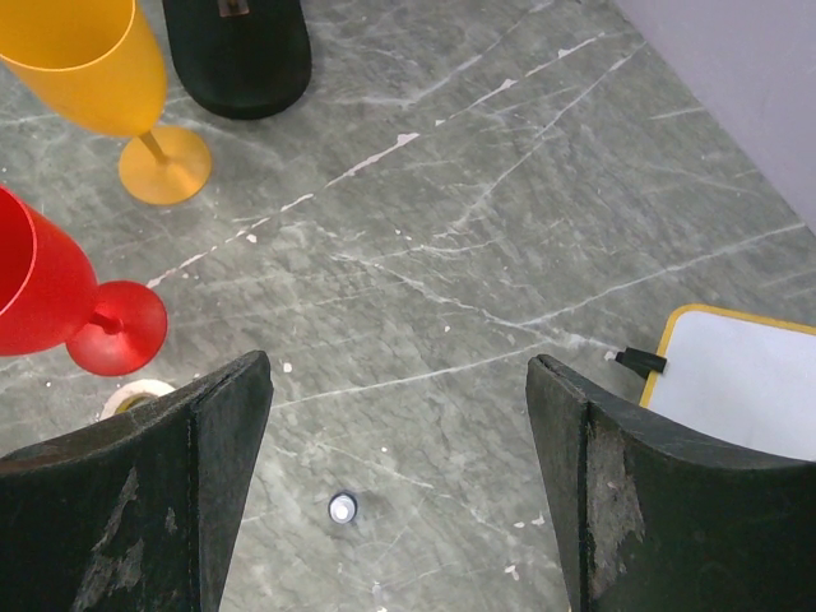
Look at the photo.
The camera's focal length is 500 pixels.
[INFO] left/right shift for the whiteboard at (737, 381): Right: 24.0 cm.
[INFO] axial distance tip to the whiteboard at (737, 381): 10.7 cm.
